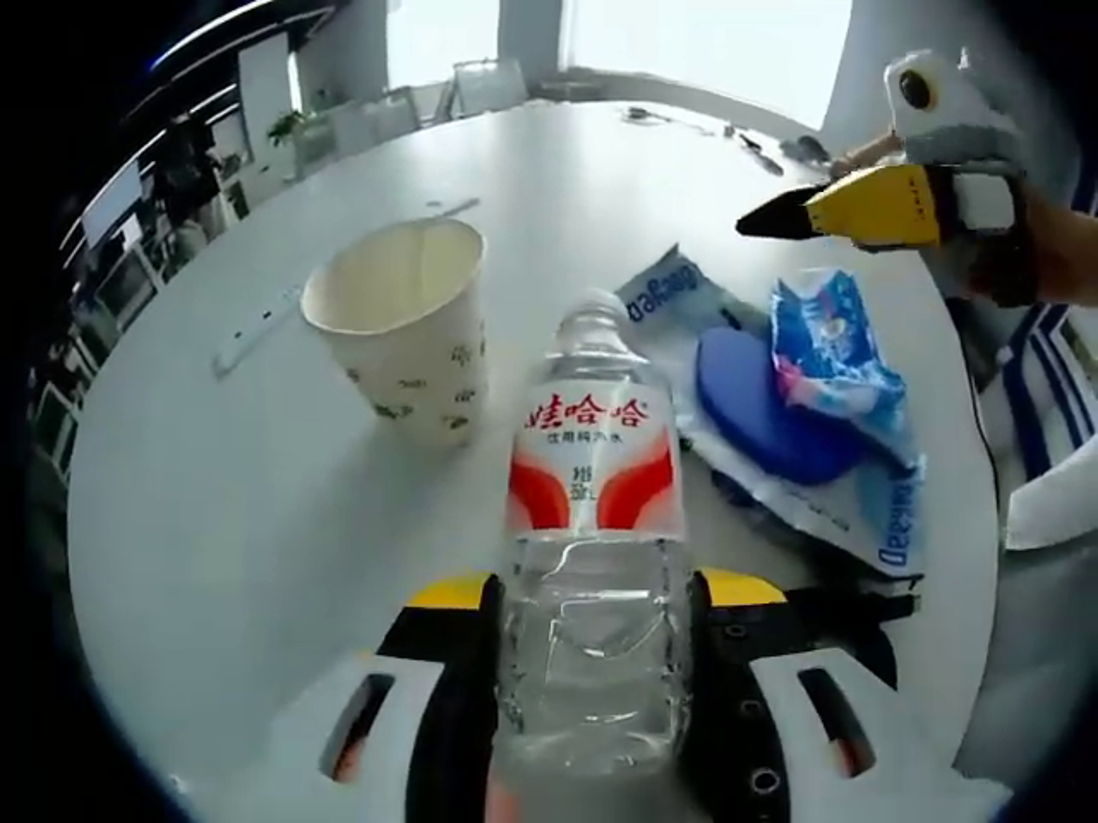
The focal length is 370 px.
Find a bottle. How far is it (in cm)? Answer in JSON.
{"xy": [592, 695], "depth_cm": 7.5}
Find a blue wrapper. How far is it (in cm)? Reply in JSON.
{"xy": [829, 364], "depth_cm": 16.8}
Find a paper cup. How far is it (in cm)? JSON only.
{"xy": [395, 307], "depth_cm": 13.5}
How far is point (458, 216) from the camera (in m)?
0.285
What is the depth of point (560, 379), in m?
0.114
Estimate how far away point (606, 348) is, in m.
0.124
